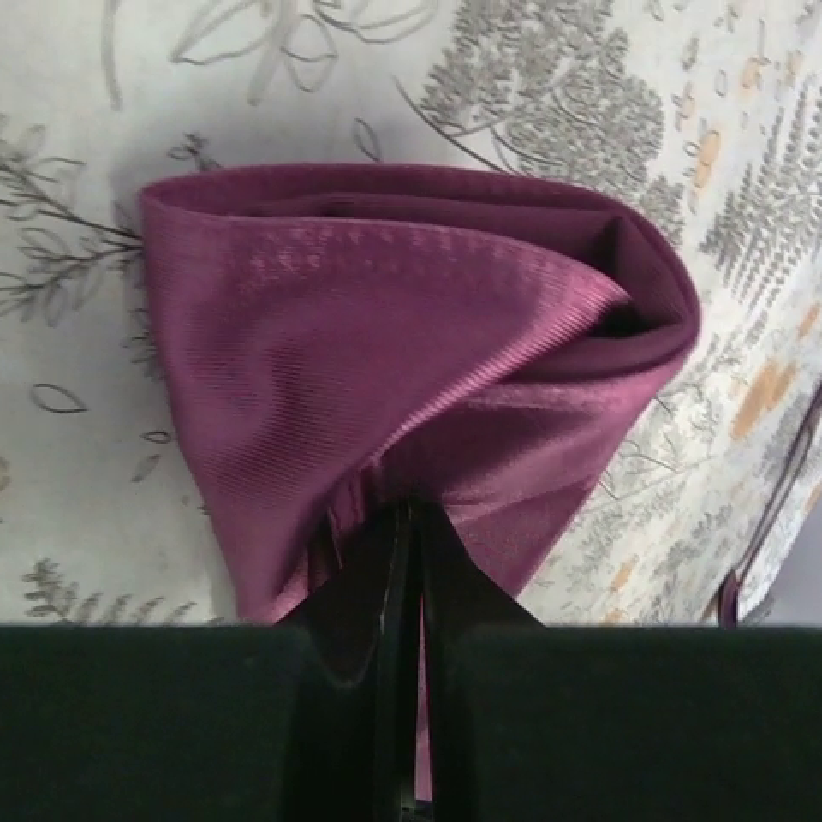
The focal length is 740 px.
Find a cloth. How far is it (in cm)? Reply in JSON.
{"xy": [430, 321], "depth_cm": 10.8}
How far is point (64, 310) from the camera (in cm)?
9.6
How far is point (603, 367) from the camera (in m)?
0.120
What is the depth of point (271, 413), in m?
0.112
